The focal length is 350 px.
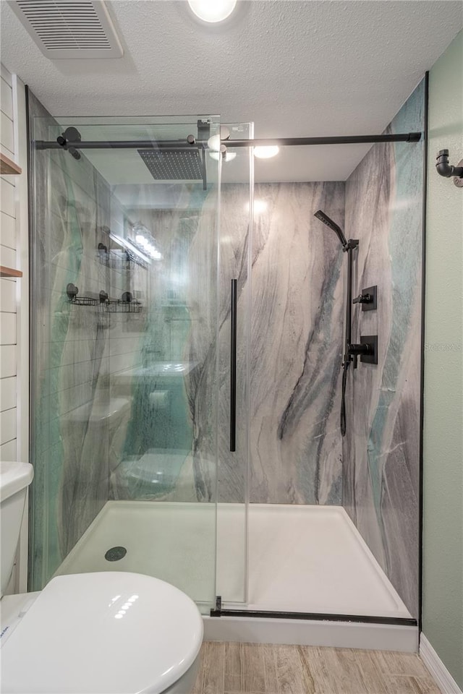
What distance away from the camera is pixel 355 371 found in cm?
226

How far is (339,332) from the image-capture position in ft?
8.09

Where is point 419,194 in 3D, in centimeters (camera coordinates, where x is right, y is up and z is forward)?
(81, 66, 149)

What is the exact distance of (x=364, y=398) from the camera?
6.81 ft

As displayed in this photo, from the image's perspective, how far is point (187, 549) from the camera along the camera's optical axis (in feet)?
5.13

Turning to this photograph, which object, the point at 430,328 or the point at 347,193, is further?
the point at 347,193

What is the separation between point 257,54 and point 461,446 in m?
1.63

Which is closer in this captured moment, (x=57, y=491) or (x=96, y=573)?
(x=96, y=573)

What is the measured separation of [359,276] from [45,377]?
1884 millimetres

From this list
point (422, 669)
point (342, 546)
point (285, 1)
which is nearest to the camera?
point (285, 1)

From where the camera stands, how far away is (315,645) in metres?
1.49

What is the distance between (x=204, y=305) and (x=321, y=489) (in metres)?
1.75

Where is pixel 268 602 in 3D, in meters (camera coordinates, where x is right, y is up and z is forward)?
(0.17, -1.17, 1.58)

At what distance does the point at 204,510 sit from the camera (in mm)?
1562

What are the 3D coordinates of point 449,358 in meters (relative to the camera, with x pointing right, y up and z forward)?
(0.80, -0.04, 1.27)

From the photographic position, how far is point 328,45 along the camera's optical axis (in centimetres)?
127

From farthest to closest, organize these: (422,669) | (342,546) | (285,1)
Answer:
1. (342,546)
2. (422,669)
3. (285,1)

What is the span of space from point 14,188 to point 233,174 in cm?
96

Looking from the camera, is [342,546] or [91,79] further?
[342,546]

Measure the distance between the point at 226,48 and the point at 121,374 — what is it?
139 cm

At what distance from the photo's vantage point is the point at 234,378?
163 cm

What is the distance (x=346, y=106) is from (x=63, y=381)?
1874 millimetres

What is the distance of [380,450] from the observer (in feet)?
5.98
